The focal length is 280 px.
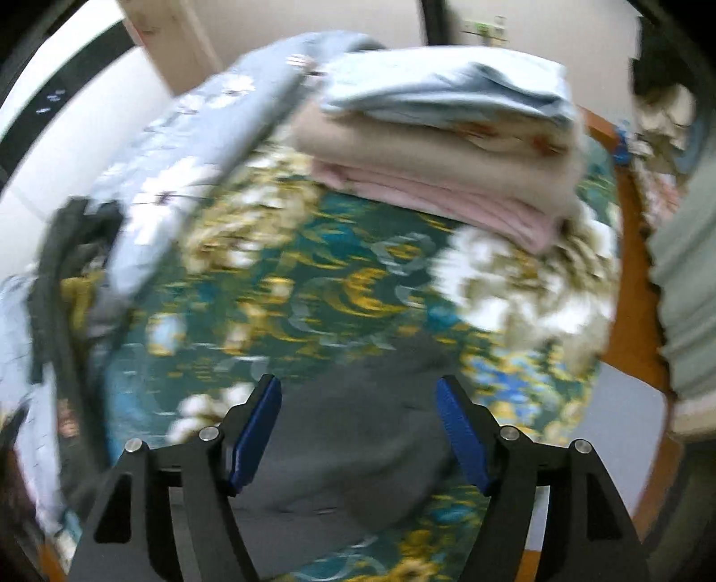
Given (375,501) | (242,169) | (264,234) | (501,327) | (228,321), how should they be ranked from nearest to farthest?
1. (375,501)
2. (501,327)
3. (228,321)
4. (264,234)
5. (242,169)

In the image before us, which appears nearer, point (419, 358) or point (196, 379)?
point (419, 358)

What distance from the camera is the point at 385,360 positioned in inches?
9.48

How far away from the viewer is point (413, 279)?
0.871 ft

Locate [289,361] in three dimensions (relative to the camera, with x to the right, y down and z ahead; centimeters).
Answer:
(-6.6, 5.2, 26.0)

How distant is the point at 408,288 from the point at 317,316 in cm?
9.4

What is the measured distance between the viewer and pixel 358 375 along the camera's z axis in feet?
0.784

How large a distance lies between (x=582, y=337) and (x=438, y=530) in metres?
0.231

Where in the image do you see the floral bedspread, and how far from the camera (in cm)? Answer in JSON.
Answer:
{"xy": [313, 287], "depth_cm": 28.6}

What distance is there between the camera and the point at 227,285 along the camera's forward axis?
318mm

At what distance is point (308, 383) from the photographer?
246 millimetres

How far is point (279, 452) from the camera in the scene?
0.710 ft

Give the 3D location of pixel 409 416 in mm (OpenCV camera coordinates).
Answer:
(44, 92, 216)

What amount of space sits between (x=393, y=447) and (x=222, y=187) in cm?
47.8

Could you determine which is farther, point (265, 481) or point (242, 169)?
point (242, 169)

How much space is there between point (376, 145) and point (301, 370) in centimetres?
23.1

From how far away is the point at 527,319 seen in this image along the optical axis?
0.746 ft

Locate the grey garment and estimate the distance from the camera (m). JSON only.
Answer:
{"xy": [349, 484], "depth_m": 0.198}

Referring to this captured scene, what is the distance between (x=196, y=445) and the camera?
0.066 meters
